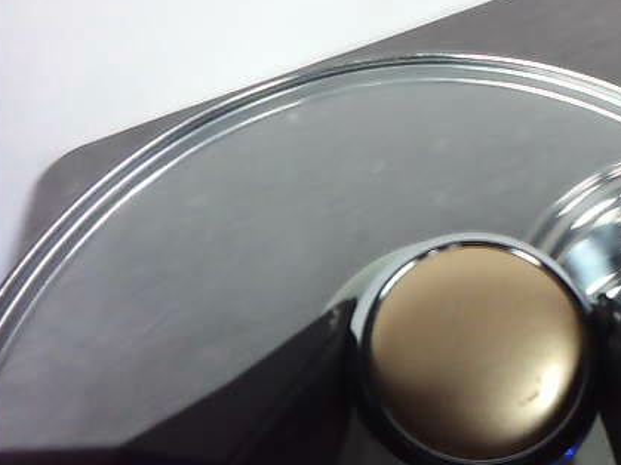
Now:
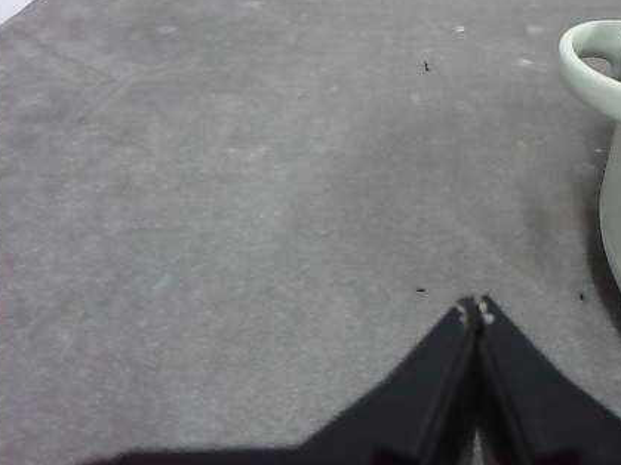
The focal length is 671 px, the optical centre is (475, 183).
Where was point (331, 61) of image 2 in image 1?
[290, 263]
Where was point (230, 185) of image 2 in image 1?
hidden
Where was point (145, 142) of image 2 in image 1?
hidden
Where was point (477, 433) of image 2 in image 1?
on the gripper
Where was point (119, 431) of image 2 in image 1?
out of view
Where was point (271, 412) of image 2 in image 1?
out of view
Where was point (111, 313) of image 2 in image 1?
out of view
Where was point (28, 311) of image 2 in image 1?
out of view
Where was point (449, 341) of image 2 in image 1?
on the gripper
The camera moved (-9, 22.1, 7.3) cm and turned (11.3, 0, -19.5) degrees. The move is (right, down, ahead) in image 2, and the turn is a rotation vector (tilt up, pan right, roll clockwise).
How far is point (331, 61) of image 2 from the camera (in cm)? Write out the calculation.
Match in image 1: (290, 263)
Lens distortion: small
Corrected for the turn = (290, 263) rotated by (-11.3, 0, 19.5) degrees = (244, 329)
Disparity in y = 329 - 61 = 268 px
Pixels from centre = 329 - 183 = 146 px
Depth = (focal length × move down - pixels from centre × move ahead) / disparity = (671 × 22.1 - 146 × 7.3) / 268 = (14829.1 - 1065.8) / 268 = 13763.3 / 268 = 51.4 cm
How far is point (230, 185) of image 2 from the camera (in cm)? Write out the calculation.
Match in image 1: hidden, so can't triangulate
Depth ≈ 36.9 cm
